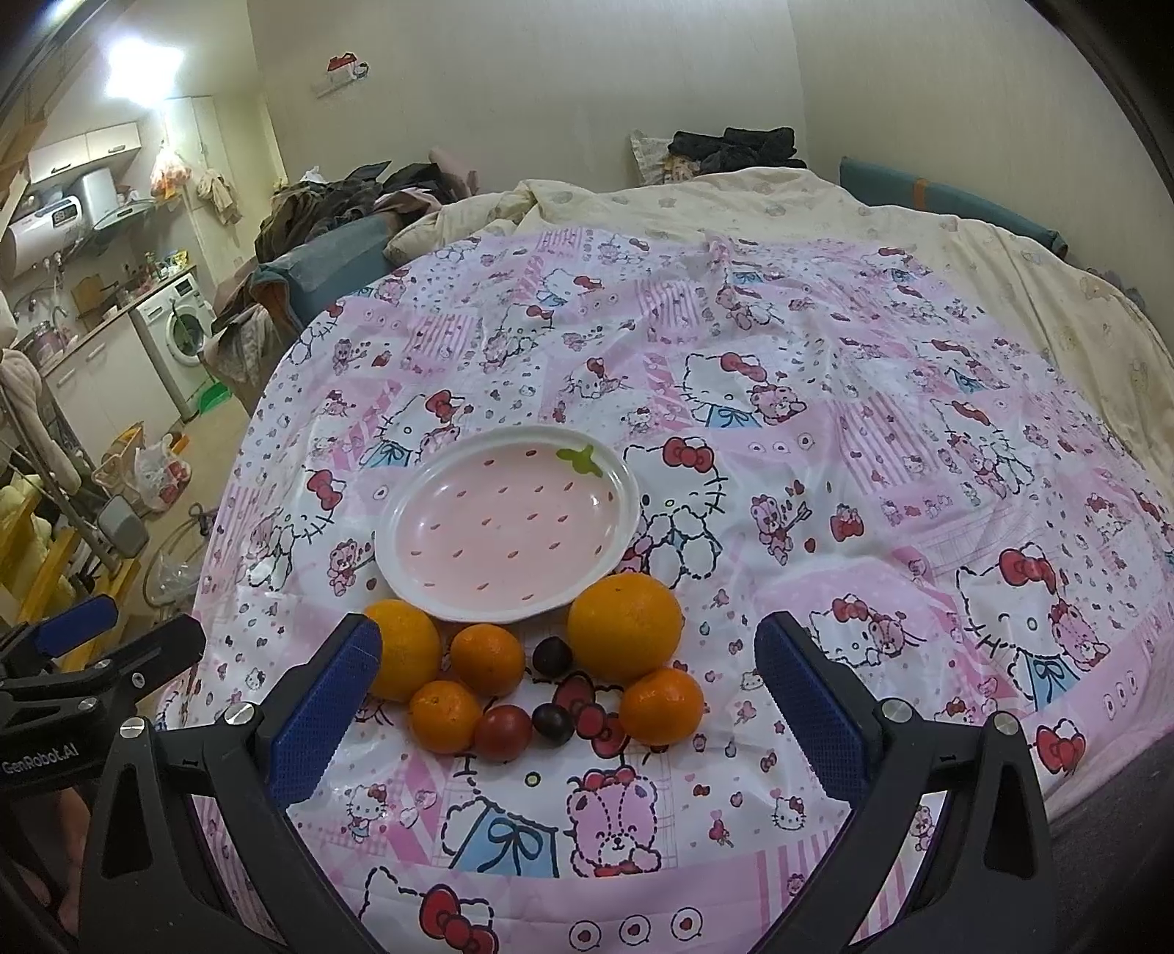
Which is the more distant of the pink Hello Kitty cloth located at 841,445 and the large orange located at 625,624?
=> The pink Hello Kitty cloth.
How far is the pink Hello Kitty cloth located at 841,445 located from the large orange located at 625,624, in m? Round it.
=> Around 0.25 m.
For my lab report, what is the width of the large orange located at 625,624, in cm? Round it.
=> Around 6 cm.
